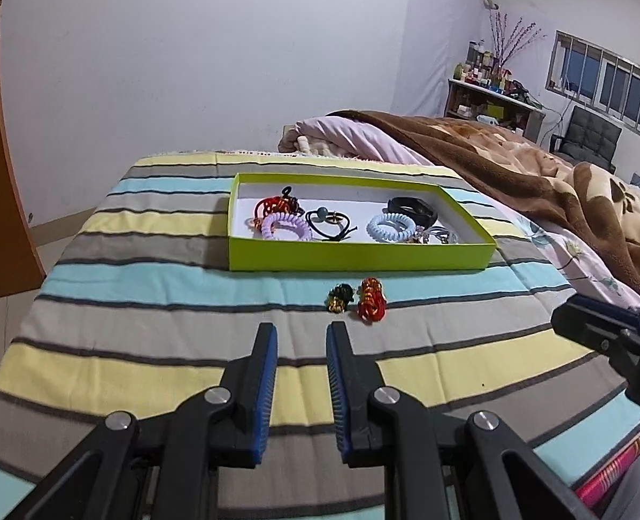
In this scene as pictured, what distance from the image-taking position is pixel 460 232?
0.391 meters

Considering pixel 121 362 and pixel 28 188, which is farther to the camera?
pixel 28 188

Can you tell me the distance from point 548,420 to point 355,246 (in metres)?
0.223

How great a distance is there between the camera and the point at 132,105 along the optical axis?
1014mm

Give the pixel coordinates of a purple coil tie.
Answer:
[286,226]

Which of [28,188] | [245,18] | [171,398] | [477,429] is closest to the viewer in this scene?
[477,429]

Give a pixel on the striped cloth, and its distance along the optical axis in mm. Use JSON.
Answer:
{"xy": [145, 361], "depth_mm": 192}

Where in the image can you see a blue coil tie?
[393, 227]

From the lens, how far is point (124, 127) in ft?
3.416

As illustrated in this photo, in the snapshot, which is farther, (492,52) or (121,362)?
(492,52)

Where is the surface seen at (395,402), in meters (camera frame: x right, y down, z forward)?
(0.020, 0.036, 0.077)

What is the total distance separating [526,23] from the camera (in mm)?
1763

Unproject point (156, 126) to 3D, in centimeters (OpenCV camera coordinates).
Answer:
(-65.1, -53.5, 112.8)

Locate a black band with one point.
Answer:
[412, 207]

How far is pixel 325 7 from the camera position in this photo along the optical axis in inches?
49.27

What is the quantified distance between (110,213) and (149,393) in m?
0.249

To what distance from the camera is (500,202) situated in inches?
26.53

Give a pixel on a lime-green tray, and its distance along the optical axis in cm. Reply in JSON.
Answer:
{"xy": [359, 257], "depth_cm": 29.4}

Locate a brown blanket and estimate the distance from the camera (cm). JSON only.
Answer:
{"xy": [546, 168], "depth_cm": 98.2}

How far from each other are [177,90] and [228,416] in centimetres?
135.8

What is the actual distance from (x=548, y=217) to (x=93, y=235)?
80.7 centimetres

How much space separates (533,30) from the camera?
1748 mm

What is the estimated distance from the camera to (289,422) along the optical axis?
0.585ft
